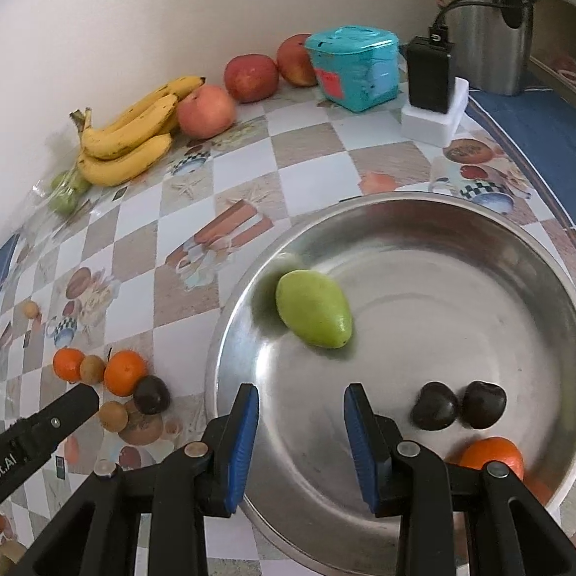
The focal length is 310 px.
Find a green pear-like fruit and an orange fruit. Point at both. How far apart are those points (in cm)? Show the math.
Green pear-like fruit: pixel (312, 306), depth ≈ 16.5 cm
Orange fruit: pixel (127, 366), depth ≈ 19.3 cm
Offset in the image plane ≈ 13.8 cm
Depth offset = 19.3 - 16.5 = 2.8 cm
Distance = √(offset in the image plane² + depth offset²) = √(13.8² + 2.8²) = 14.1 cm
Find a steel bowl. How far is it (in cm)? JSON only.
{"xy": [455, 297], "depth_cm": 17.7}
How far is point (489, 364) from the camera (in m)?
0.157
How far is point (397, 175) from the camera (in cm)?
22.3
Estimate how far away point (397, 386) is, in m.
0.170
